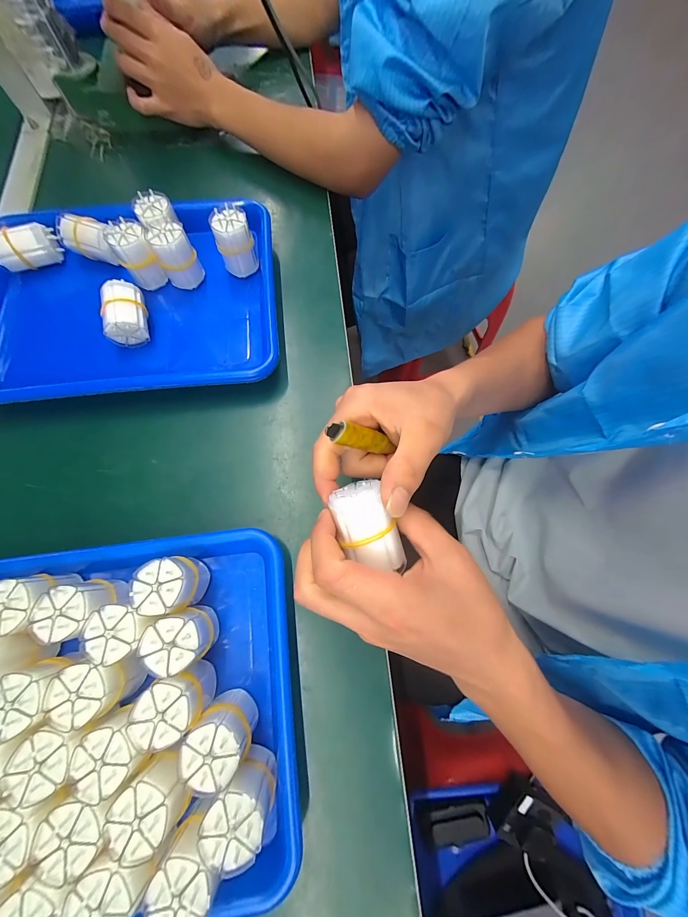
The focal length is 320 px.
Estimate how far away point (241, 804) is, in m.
0.201
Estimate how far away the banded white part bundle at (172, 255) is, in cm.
35.0
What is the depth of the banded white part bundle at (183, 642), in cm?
24.7
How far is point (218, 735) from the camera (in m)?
0.211
